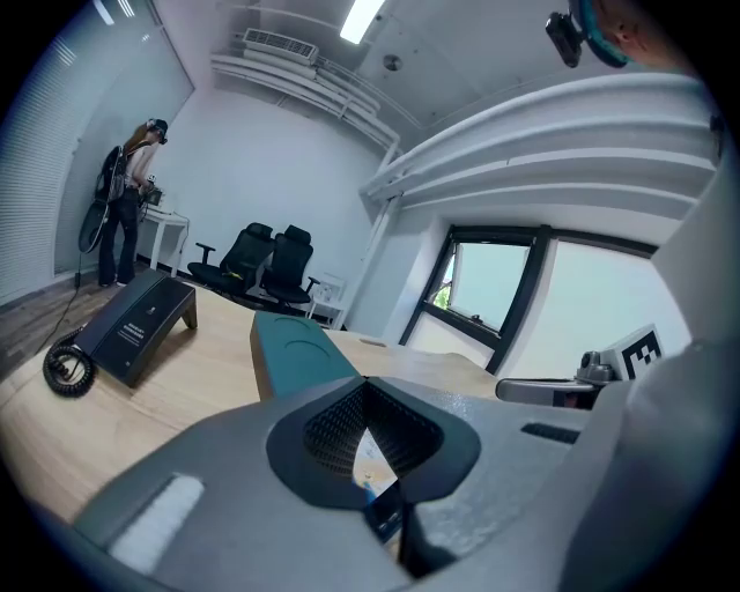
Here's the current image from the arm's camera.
What's the camera depth reading for the spot at (424,234)?
A. 1.11 meters
B. 1.64 meters
B
How far into the scene is the spot at (248,182), counting from the camera?
A. 1.68 meters
B. 3.53 meters
C. 7.43 meters
A
How far is the spot at (249,313) located from the spot at (312,190)?
A. 1.49 meters
B. 2.17 meters
C. 1.02 meters
B
Could you figure out which of the spot at (374,189) and the spot at (265,211) is farther away?
A. the spot at (374,189)
B. the spot at (265,211)
A
What margin of depth does the spot at (312,190) have over the spot at (249,313)?
A. 1.60 meters
B. 0.66 meters
C. 2.49 meters
D. 1.02 meters
A
